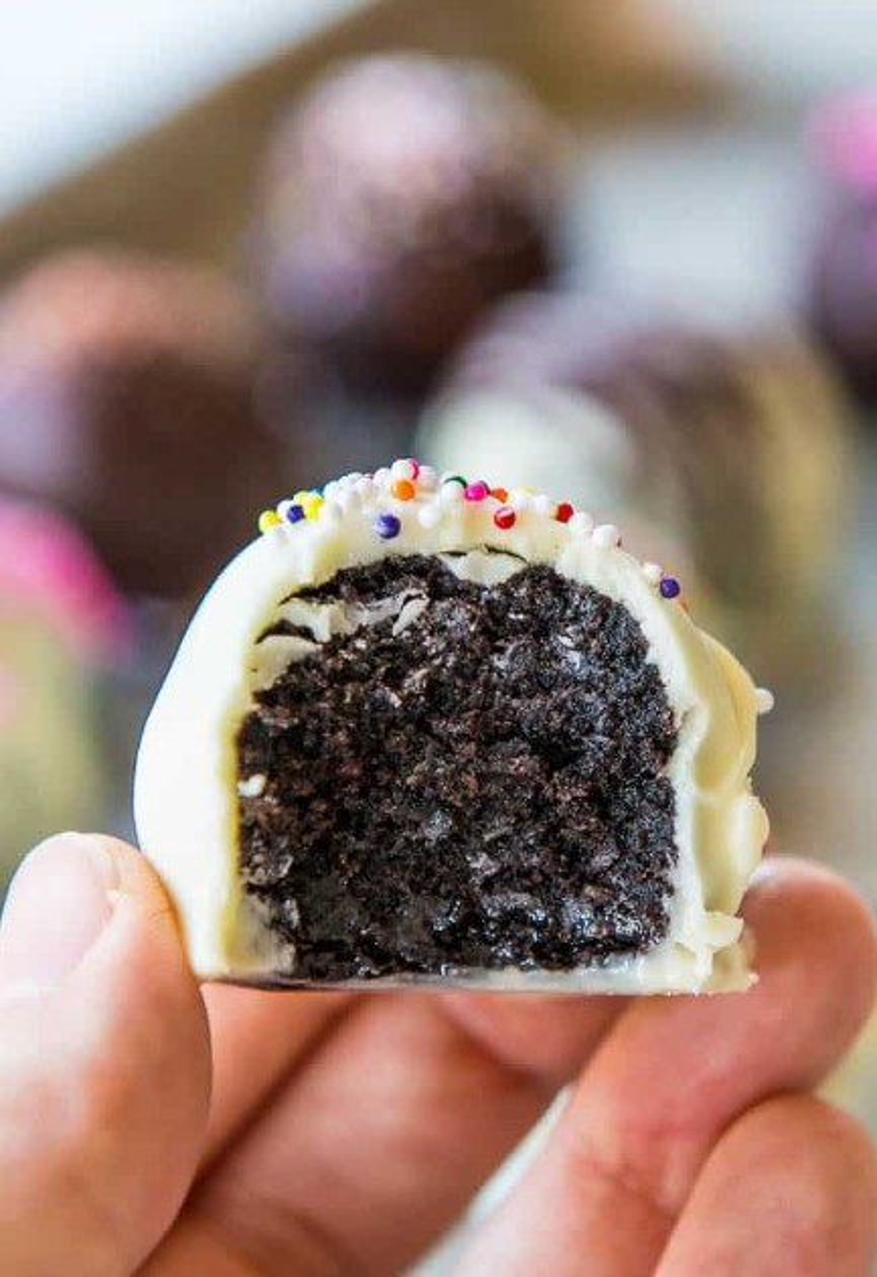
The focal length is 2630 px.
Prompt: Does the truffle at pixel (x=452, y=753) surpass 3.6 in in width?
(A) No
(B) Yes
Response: A

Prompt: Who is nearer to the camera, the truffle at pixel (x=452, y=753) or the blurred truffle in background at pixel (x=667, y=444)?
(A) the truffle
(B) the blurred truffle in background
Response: A

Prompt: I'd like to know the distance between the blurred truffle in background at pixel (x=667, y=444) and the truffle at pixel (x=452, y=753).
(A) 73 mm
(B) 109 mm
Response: B

